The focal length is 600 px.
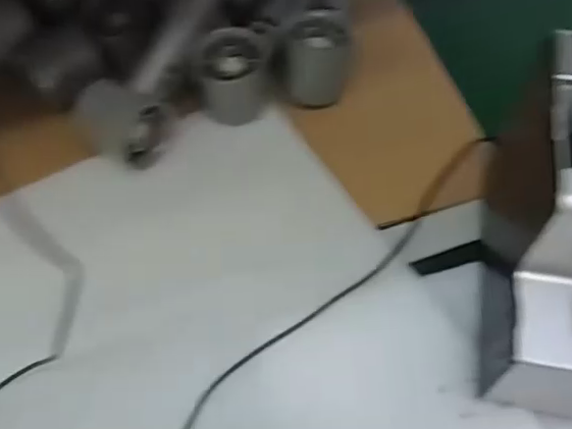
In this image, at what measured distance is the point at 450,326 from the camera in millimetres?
392

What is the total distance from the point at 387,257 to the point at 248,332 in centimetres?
11.4

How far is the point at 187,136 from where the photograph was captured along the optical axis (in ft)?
1.57

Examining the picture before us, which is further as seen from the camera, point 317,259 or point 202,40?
point 202,40

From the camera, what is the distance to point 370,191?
0.50 metres

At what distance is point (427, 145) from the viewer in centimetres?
49.5

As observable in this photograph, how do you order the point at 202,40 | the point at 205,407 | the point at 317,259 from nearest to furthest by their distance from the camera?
the point at 205,407, the point at 317,259, the point at 202,40

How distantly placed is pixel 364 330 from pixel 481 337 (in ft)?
0.24

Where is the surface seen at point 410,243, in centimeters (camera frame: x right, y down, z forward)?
(8.9, 2.1, 43.6)

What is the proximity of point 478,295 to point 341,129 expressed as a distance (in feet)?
0.59

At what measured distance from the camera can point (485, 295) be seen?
0.41 metres

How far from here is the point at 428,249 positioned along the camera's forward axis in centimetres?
43.4

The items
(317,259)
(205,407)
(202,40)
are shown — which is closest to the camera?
(205,407)

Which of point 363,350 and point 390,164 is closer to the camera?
point 363,350

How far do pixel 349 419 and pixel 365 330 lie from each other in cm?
5.8

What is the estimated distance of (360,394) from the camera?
385 millimetres

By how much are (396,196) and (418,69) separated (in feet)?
0.35

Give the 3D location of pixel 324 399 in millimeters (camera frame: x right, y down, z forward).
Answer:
(24, 121, 385)

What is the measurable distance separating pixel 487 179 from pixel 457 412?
0.18m

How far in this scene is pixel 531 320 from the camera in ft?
1.08

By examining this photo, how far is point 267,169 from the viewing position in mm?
452

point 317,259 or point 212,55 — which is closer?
point 317,259

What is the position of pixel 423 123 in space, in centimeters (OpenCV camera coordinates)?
(11.1, -7.3, 49.7)
